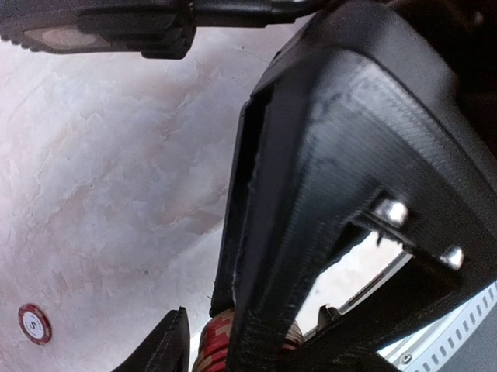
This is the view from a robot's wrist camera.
From the jaws, how far left or right is the red chip in millimeters? No need to be exact. Count right as positive.
Answer: -191
In this wrist-cam shot, should you move up or down to point straight at the red chip?
Answer: down
After a 10 millimetres push forward along its pointing axis, is the end effector still shy of the red chip?
Answer: yes
